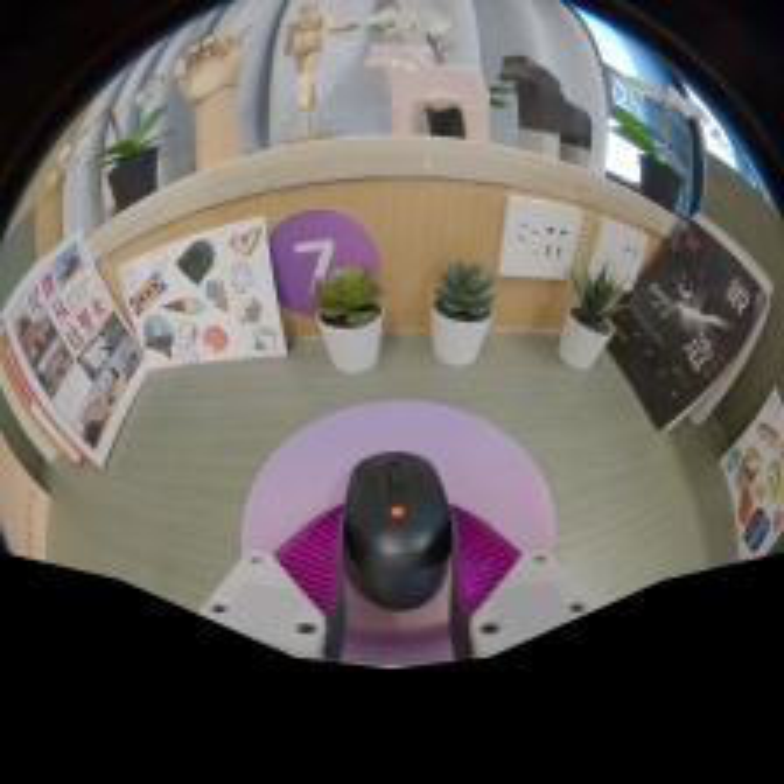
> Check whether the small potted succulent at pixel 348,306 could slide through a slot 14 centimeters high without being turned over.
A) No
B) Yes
B
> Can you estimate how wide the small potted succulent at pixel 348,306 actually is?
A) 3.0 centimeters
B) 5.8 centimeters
B
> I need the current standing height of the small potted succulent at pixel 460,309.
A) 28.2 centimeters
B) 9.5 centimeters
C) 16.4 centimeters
B
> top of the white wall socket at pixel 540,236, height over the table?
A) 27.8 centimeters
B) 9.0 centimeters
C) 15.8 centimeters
C
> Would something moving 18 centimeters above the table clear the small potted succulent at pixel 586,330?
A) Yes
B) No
A
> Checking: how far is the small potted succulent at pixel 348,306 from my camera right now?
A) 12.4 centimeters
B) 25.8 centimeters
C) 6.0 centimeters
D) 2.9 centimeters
B
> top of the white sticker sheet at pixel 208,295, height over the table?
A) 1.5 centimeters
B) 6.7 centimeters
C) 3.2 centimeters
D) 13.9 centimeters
D
